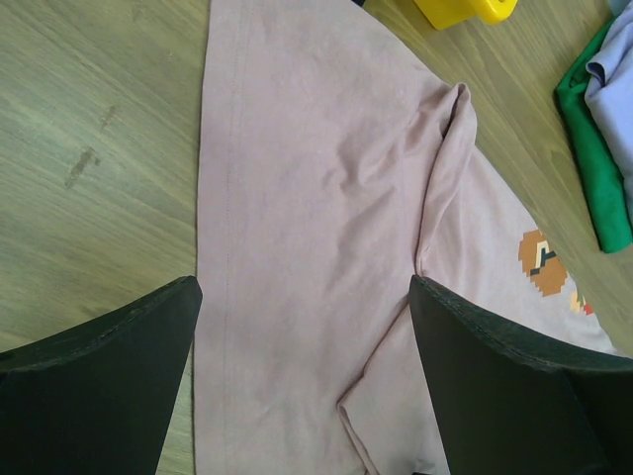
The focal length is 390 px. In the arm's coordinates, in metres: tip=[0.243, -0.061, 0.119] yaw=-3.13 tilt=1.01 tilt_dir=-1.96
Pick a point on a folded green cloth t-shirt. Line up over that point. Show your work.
Folded green cloth t-shirt: pixel (593, 149)
Going straight down, the gripper lands at: (217, 270)
Error right in the image ≈ 0.424 m
Error up in the image ≈ 0.122 m
Image right, in the arm's axes = (cos(yaw), sin(yaw)) = (cos(-3.13), sin(-3.13)) = (-1.000, -0.012)
Image up, in the arm's axes = (-sin(yaw), cos(yaw)) = (0.012, -1.000)
Move = error right × image right + error up × image up = 0.424 × (-1.000, -0.012) + 0.122 × (0.012, -1.000) = (-0.423, -0.127) m
Target = tip + move = (0.243, -0.061) + (-0.423, -0.127) = (-0.180, -0.188) m
Distance to move = √((-0.423)² + (-0.127)²) = 0.442 m
Lined up before moving (within 0.02 m)? 0.442 ≥ 0.02, so no
